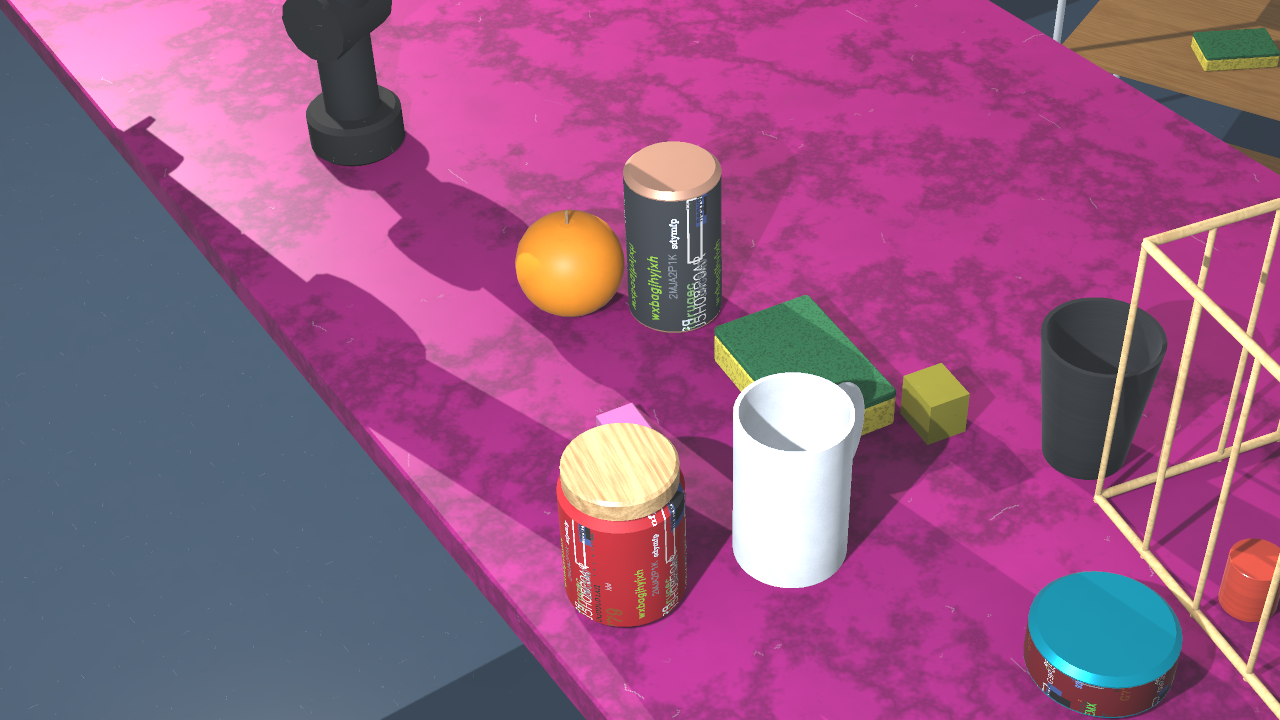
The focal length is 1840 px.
<question>Please compute the straight-line distance between the cylinder at (1249, 579) and the can at (1102, 644). I need it in m. Digits only.</question>
<answer>0.10</answer>
<question>the depth at the can at (1102, 644) (m)? Digits only.</question>
<answer>1.02</answer>
<question>Given 0.83 m, is the block at (934, 403) nearer the camera than that? Write 1 for yes and 0 for no.</question>
<answer>0</answer>
<question>Could you tell me how far apart the block at (934, 403) and the point at (539, 140) really are (m)? Digits only.</question>
<answer>0.45</answer>
<question>Determine whether the cylinder at (1249, 579) or the point at (11, 70) is closer to the camera.</question>
<answer>cylinder at (1249, 579)</answer>
<question>Tell me the distance from the viewpoint to the point at (647, 271). I need it in m. Digits only.</question>
<answer>1.25</answer>
<question>Who is nearer to the camera, the point at (539, 140) or the point at (1020, 518)?</question>
<answer>point at (1020, 518)</answer>
